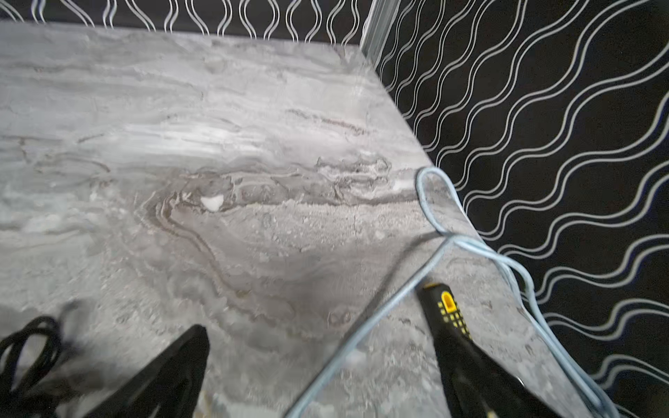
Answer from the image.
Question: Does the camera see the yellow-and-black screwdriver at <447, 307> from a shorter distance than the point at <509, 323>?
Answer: Yes

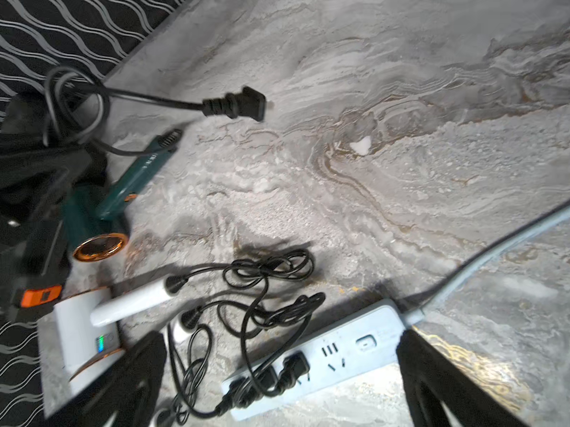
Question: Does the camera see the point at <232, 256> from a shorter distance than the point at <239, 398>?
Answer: No

